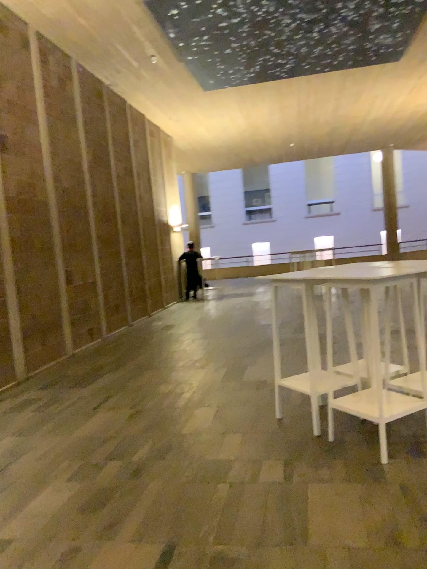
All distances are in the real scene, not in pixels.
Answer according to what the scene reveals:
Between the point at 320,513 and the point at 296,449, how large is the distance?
2.71 ft

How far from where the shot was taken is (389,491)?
262 cm

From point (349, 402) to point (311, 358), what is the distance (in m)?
0.61

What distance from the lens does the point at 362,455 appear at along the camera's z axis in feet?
10.1

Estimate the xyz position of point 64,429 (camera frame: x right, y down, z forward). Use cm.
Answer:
(-127, 130, 406)

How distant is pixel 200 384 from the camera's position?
4973 millimetres

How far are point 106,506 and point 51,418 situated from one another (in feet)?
6.13

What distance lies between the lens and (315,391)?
3502mm

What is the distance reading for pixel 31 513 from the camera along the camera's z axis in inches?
108

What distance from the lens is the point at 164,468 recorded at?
10.3ft

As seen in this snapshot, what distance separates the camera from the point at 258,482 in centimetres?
286

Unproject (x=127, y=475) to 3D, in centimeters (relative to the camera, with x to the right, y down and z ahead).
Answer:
(-56, 129, 309)

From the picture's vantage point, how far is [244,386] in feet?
15.6

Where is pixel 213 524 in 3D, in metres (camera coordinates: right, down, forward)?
(0.01, 1.28, 2.46)

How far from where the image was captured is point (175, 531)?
244 centimetres
